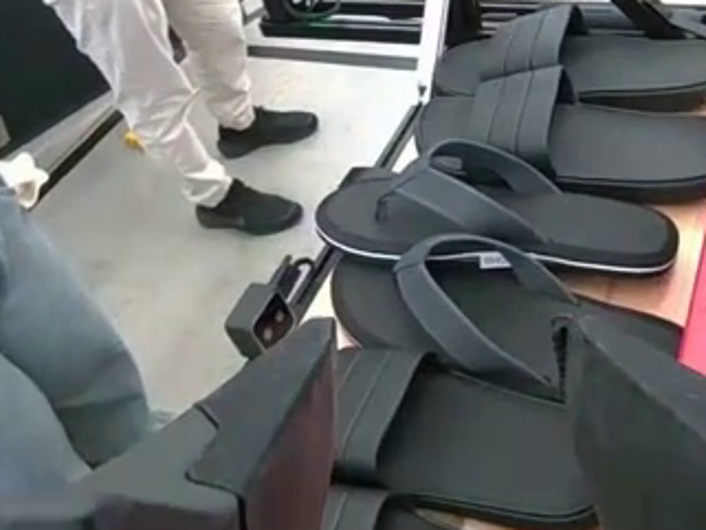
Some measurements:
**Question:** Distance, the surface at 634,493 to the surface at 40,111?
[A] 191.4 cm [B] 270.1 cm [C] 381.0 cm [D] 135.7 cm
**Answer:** [B] 270.1 cm

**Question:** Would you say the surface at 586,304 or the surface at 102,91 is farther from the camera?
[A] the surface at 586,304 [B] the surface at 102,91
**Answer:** [B] the surface at 102,91

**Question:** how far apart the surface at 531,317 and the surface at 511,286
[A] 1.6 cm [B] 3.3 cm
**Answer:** [B] 3.3 cm

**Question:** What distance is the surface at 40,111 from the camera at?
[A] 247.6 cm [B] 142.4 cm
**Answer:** [A] 247.6 cm

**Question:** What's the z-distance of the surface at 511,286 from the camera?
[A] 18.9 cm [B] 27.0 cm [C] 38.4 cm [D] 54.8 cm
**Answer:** [D] 54.8 cm

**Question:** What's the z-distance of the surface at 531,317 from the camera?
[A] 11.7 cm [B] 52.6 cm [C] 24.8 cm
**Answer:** [B] 52.6 cm

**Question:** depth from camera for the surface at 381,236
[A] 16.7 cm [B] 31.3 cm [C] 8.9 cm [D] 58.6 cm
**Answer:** [D] 58.6 cm

